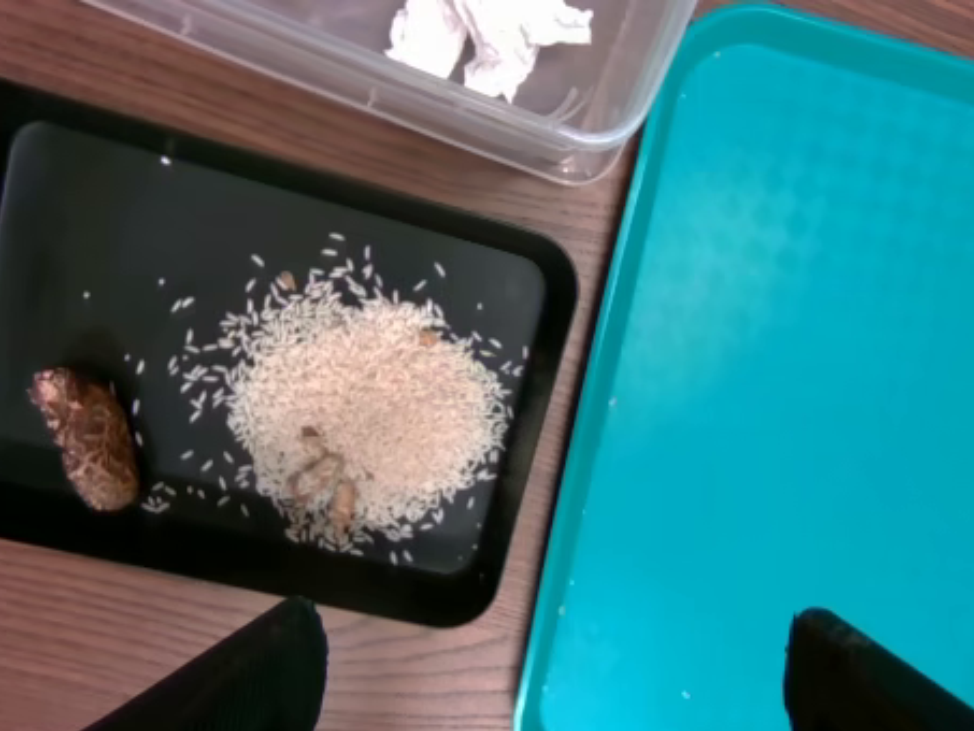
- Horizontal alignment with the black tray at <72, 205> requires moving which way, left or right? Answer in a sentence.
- The black tray at <72, 205> lies to the gripper's left.
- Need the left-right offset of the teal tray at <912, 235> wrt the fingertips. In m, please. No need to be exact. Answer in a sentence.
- The lateral shift required before the jaws line up with the teal tray at <912, 235> is 0.18 m to the right.
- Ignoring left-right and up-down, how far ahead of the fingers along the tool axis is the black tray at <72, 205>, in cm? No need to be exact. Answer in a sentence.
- Along the tool axis, the black tray at <72, 205> sits beyond the tool tip by 25 cm.
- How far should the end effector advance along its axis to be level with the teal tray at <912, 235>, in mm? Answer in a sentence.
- The forward offset of the teal tray at <912, 235> from the gripper's fingertips along the gripper's pointing direction is 290 mm.
